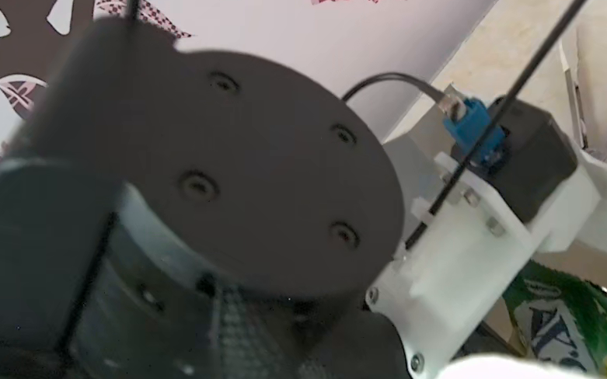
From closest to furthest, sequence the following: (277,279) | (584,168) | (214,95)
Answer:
(277,279) < (214,95) < (584,168)

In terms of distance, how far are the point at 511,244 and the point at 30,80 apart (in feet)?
1.824

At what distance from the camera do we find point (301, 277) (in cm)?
9.0

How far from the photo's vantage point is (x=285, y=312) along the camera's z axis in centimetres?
9.1

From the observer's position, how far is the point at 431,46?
755mm

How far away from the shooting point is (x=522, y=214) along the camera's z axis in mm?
165

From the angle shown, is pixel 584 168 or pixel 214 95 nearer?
pixel 214 95

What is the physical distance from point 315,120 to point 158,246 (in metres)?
0.044

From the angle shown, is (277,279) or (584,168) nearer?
(277,279)

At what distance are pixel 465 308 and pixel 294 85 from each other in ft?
0.307

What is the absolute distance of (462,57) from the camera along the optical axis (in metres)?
0.680

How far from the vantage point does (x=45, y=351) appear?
11.9 cm

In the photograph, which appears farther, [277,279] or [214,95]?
[214,95]

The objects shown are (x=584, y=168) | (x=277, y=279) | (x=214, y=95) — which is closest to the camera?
(x=277, y=279)

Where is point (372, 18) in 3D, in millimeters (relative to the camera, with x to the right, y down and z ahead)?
(98, -221, 707)

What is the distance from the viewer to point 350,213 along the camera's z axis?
104mm

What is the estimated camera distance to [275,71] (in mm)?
122

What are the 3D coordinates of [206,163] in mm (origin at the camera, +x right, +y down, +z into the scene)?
(-15, -4, 96)

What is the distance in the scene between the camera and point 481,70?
635 mm

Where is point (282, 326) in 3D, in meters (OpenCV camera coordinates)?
(-0.003, 0.021, 0.092)

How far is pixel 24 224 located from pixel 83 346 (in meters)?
0.028

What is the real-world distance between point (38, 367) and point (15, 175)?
0.048m

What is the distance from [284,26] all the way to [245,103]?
58.5 centimetres
